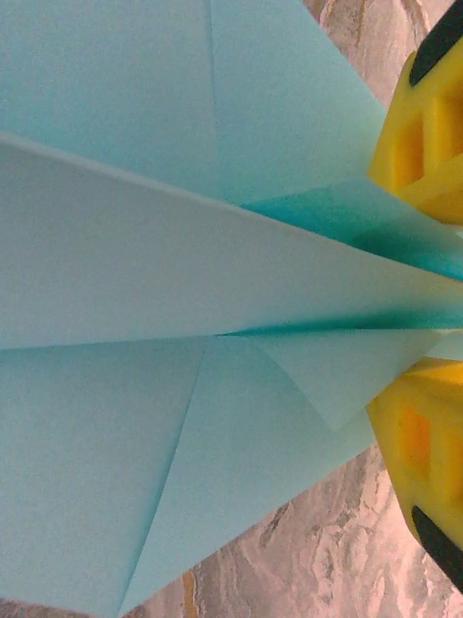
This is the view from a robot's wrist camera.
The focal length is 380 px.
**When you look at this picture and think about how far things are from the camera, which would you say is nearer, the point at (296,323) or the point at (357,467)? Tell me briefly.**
The point at (296,323) sits closer.

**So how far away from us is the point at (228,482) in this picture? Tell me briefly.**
Approximately 2.9 inches.

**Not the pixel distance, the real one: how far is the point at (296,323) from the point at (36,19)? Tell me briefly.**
Just about 3.2 inches.

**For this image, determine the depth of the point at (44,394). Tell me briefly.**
About 2.8 inches from the camera.

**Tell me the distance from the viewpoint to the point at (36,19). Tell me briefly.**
About 3.0 inches from the camera.

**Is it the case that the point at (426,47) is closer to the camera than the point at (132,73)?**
yep

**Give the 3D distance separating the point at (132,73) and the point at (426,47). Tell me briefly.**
2.2 inches or so.

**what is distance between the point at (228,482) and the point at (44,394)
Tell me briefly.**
1.5 inches or so.

